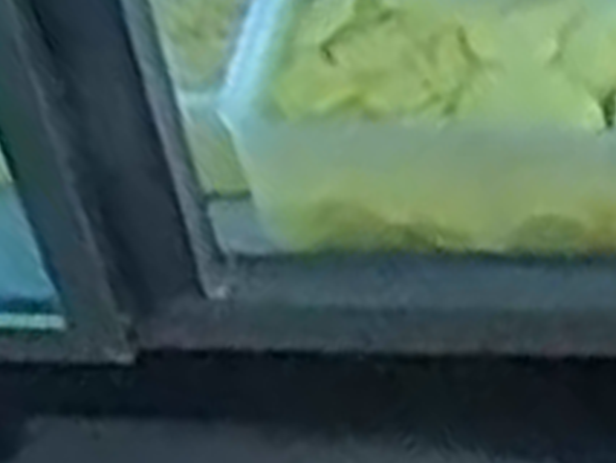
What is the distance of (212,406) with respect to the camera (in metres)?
1.721

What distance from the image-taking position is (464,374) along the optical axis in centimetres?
171.0

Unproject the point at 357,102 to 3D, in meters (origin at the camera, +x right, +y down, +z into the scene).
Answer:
(0.040, -0.106, 1.707)

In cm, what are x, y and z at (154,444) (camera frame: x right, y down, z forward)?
(-12.3, 17.2, 170.8)

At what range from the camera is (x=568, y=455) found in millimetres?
1680

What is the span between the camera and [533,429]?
1.697 meters

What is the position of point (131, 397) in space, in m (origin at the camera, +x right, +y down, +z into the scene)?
(-0.142, 0.135, 1.713)

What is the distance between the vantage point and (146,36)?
5.273ft

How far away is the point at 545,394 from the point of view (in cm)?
170.3

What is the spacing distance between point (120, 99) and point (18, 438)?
0.957 ft

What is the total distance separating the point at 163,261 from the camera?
1.698 meters

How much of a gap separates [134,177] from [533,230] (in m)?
0.319

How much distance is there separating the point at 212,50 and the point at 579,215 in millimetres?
369

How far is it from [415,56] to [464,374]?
0.895 feet

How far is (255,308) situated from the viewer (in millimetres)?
1681

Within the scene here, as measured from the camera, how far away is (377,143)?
1.683 m

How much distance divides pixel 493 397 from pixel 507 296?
0.137 m

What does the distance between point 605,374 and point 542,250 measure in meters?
0.136
